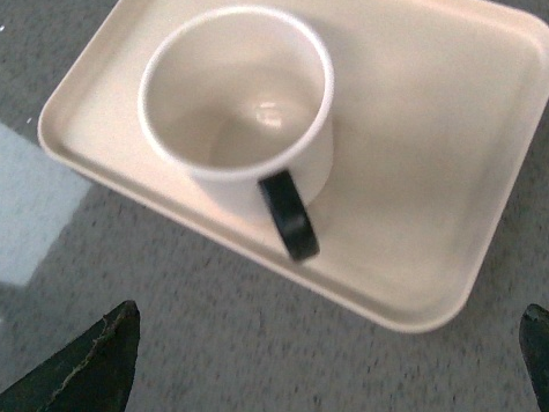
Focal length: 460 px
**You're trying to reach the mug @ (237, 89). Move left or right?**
left

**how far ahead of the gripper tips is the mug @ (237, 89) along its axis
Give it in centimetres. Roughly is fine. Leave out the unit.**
21

